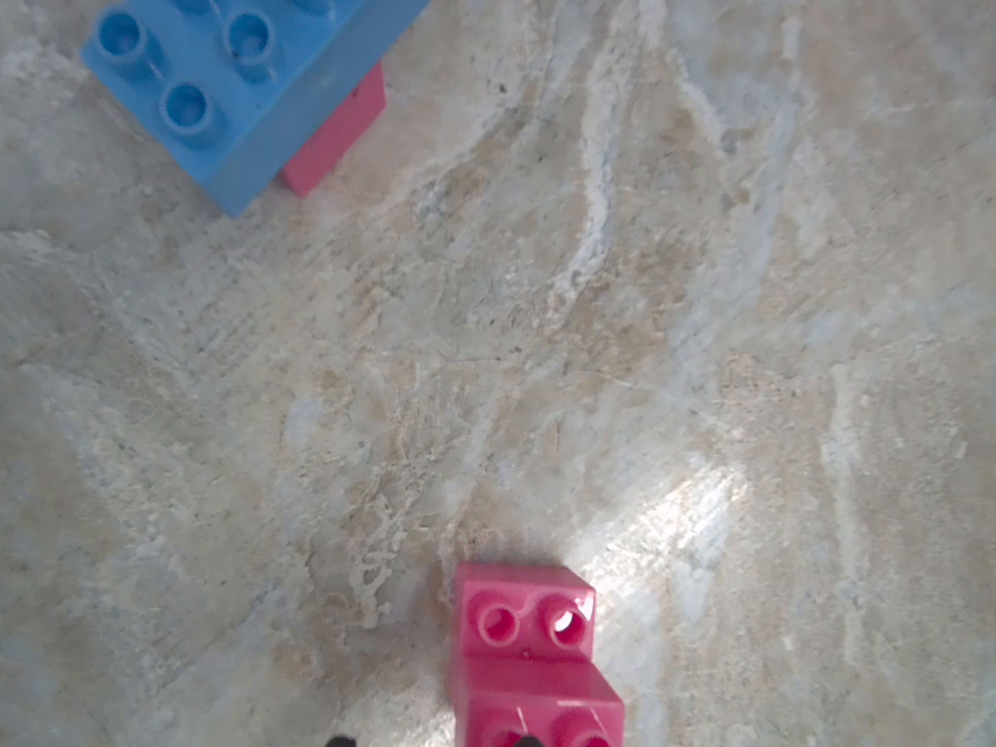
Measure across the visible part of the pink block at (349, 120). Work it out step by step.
Real size ≈ 3.2 cm
Edge pixels: (290, 187), (383, 83)
Apparent size = sqrt((383 - 290)^2 + (187 - 83)^2) = 140 px
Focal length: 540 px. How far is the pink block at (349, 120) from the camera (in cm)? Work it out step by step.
Distance from the camera = focal length * real size / apparent size = 540 * 3.2 / 140 = 12.3 cm
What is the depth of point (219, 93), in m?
0.099
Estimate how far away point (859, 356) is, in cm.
14.8
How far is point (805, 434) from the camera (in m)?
0.148
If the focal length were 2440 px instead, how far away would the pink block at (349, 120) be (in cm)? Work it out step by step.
Distance from the camera = focal length * real size / apparent size = 2440 * 3.2 / 140 = 55.8 cm
